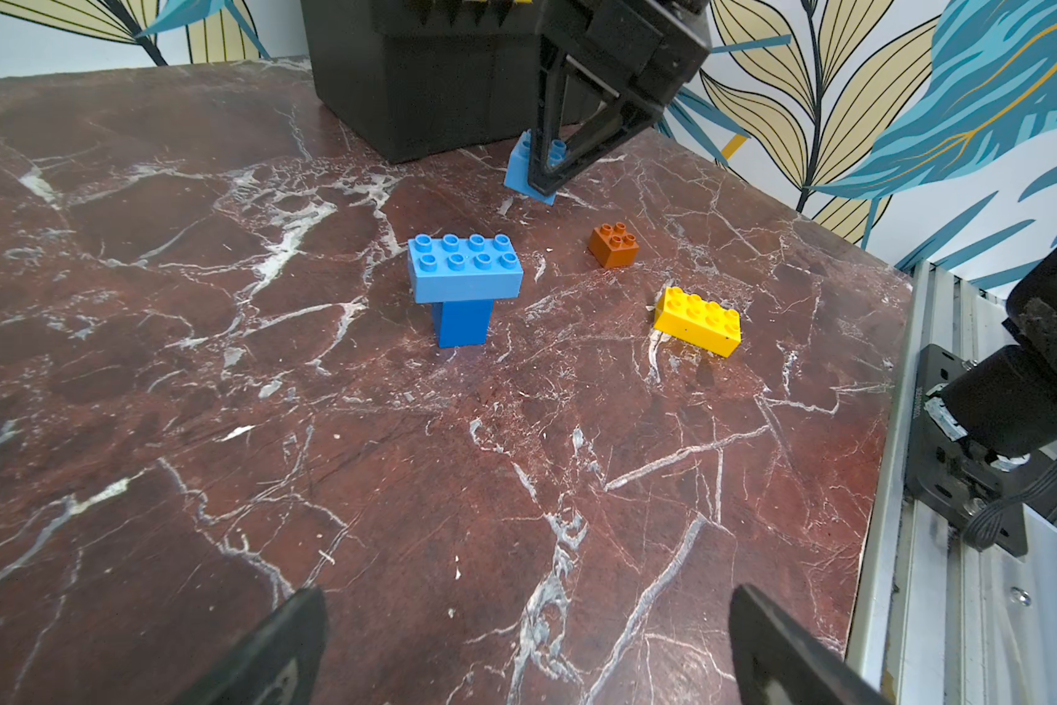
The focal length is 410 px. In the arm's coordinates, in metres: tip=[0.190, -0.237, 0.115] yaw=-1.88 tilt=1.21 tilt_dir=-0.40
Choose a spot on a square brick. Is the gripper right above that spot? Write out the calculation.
Square brick: pixel (463, 320)
Spot straight below the gripper: (464, 672)
Gap right in the image ≈ -0.019 m
Gap up in the image ≈ 0.172 m
Image right, in the arm's axes = (cos(yaw), sin(yaw)) = (cos(-1.88), sin(-1.88)) = (-0.304, -0.953)
Image up, in the arm's axes = (-sin(yaw), cos(yaw)) = (0.953, -0.304)
Move = gap right × image right + gap up × image up = -0.019 × (-0.304, -0.953) + 0.172 × (0.953, -0.304) = (0.170, -0.034) m
Goal = tip + move = (0.190, -0.237) + (0.170, -0.034) = (0.360, -0.271) m
Length of the move = √(0.170² + (-0.034)²) = 0.173 m
Lined up (within 0.02 m)? 0.173 ≥ 0.02, so no
